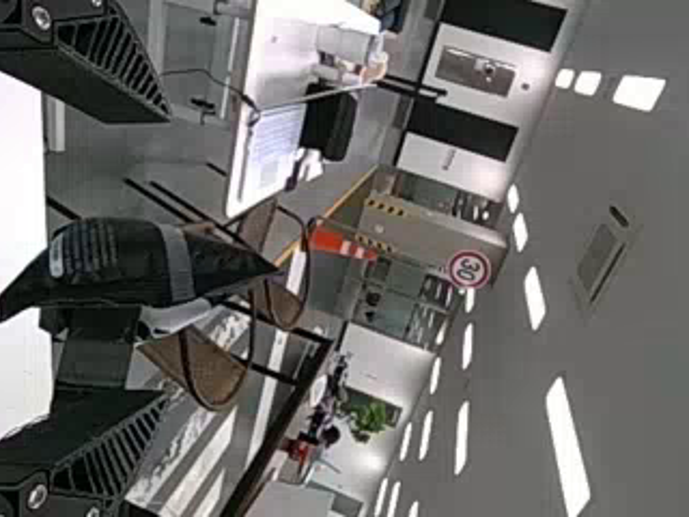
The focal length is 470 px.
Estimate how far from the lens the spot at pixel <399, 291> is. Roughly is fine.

1016 cm from the camera.

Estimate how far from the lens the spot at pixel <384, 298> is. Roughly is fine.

1029 cm from the camera.

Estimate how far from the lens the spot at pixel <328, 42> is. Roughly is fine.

137 cm from the camera.

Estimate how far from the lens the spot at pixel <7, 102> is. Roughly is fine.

45 cm from the camera.

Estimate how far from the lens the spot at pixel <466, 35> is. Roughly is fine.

797 cm from the camera.

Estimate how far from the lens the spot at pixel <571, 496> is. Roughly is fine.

315 cm from the camera.

